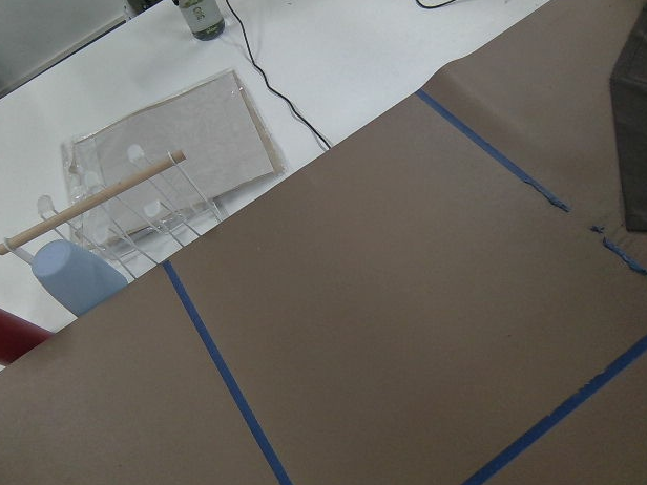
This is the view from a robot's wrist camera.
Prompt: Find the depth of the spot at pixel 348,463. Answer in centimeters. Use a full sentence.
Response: The distance between the lens and the spot at pixel 348,463 is 45.9cm.

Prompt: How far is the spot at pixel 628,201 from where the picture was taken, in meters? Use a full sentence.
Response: The distance between the lens and the spot at pixel 628,201 is 0.525m.

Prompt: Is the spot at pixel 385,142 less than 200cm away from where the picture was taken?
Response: yes

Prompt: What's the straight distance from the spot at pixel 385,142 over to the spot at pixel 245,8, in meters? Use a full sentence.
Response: A string stretched from the spot at pixel 385,142 to the spot at pixel 245,8 would measure 0.561m.

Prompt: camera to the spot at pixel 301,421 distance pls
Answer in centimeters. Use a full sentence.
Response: The spot at pixel 301,421 has a depth from the camera of 48.7cm.

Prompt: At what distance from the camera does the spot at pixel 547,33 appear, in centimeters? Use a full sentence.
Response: The spot at pixel 547,33 has a depth from the camera of 66.3cm.

